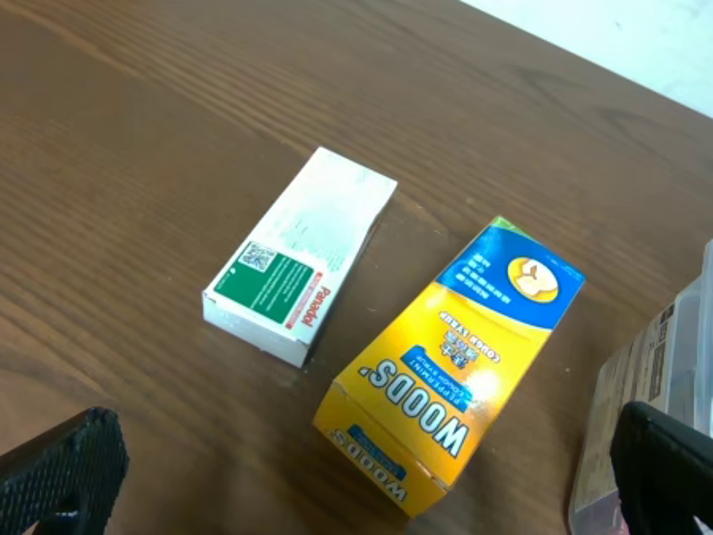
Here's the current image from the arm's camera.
I need to center on the yellow box at pixel (x=418, y=397). Shift left or right?
right
fingertips to the yellow box at pixel (x=418, y=397), forward component along the gripper's axis only in metres? Digits only.
0.082
